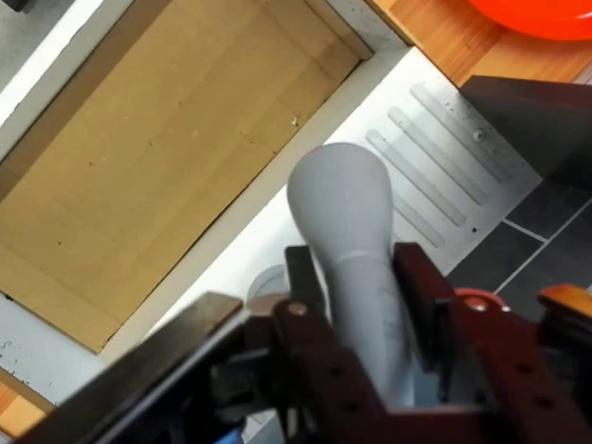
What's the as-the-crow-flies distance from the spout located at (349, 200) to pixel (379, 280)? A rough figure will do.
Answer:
about 3 centimetres
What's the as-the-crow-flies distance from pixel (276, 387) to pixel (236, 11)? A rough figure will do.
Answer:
about 34 centimetres
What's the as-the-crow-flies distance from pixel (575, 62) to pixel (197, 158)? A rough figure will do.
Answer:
about 26 centimetres
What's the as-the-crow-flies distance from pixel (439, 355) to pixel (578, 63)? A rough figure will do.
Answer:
about 29 centimetres
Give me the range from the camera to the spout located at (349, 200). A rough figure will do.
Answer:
about 17 centimetres
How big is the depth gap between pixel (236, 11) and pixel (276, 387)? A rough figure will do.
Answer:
about 28 centimetres
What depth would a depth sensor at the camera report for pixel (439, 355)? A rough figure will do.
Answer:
about 11 centimetres
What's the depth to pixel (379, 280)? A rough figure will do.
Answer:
about 15 centimetres
